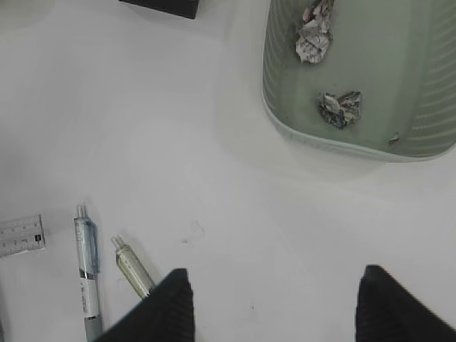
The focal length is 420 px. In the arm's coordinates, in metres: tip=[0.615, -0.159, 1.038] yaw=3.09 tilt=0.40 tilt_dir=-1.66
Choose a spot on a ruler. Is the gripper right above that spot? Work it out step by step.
Ruler: pixel (21, 236)
Going straight down, the gripper lands at: (263, 211)
Error right in the picture ≈ -0.208 m
Error up in the picture ≈ -0.021 m
Picture right, in the arm's axes = (cos(yaw), sin(yaw)) = (cos(3.09), sin(3.09)) = (-0.999, 0.052)
Picture up, in the arm's axes = (-sin(yaw), cos(yaw)) = (-0.052, -0.999)
Move = error right · picture right + error up · picture up = -0.208 · (-0.999, 0.052) + (-0.021) · (-0.052, -0.999) = (0.209, 0.010) m
New position = tip + move = (0.615, -0.159) + (0.209, 0.010) = (0.824, -0.149) m
Distance to move = √(0.209² + 0.010²) = 0.209 m
Lined up (within 0.02 m)? 0.209 ≥ 0.02, so no
